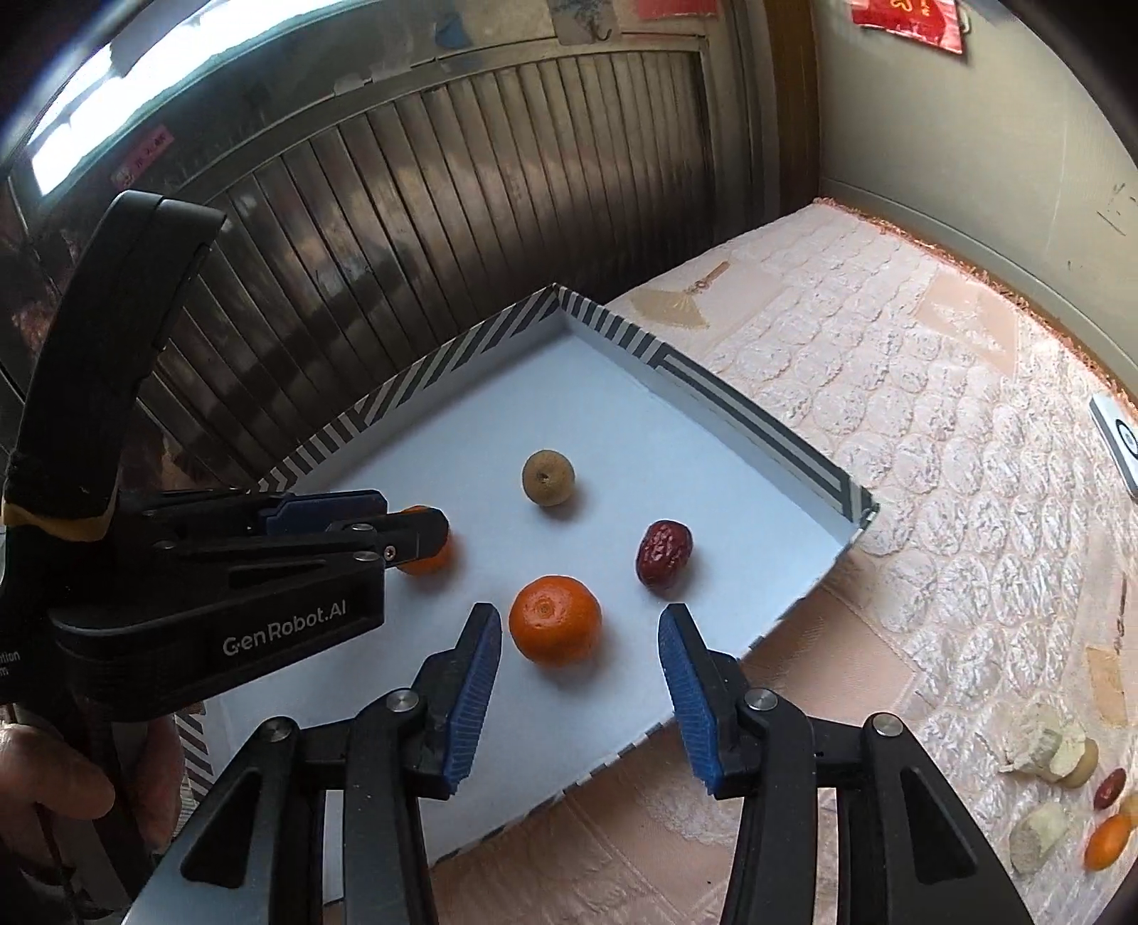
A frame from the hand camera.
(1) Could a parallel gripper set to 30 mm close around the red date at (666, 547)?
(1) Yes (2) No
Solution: 1
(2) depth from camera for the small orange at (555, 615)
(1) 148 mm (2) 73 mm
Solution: 1
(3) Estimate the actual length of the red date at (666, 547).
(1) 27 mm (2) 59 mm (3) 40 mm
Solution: 1
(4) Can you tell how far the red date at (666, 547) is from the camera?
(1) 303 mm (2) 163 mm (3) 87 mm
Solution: 2
